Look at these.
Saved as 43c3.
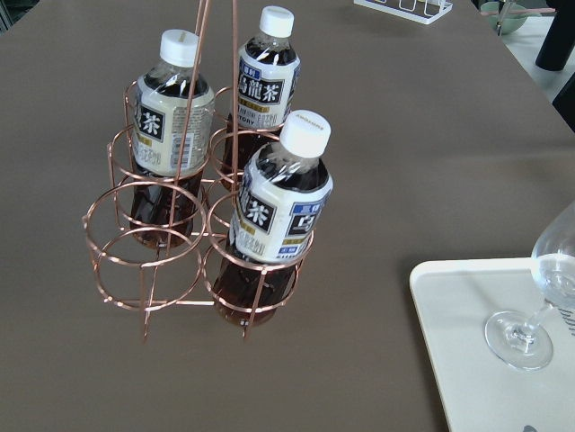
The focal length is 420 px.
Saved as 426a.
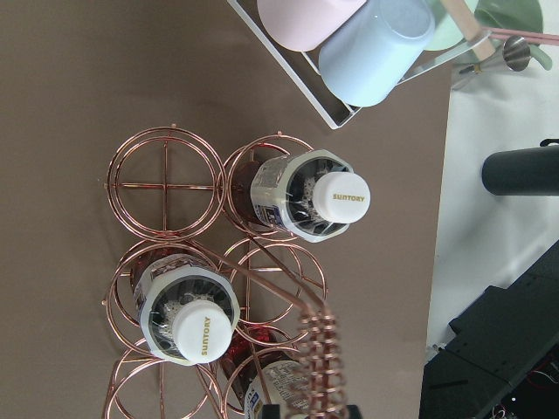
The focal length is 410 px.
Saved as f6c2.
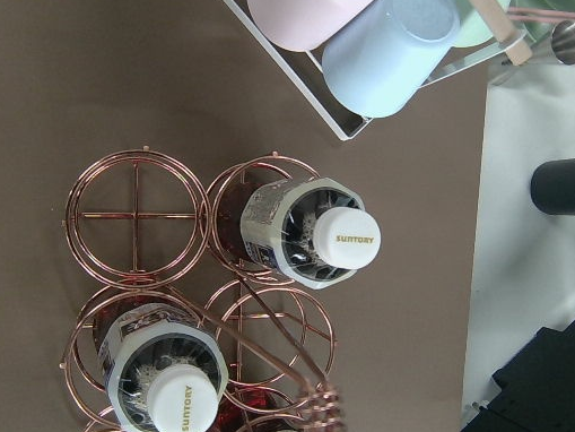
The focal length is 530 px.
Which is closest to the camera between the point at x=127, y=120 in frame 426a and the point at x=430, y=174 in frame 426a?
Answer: That's the point at x=127, y=120 in frame 426a.
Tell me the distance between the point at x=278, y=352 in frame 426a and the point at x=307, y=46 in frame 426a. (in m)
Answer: ~0.277 metres
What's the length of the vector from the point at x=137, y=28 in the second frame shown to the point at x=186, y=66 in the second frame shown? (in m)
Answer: They're about 0.058 metres apart.
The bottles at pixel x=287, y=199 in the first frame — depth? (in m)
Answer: It's about 0.274 metres away.
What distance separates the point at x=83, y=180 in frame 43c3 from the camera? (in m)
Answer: Maybe 0.644 metres.
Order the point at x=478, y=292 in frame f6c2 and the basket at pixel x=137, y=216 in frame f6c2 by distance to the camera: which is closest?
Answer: Looks like the basket at pixel x=137, y=216 in frame f6c2.
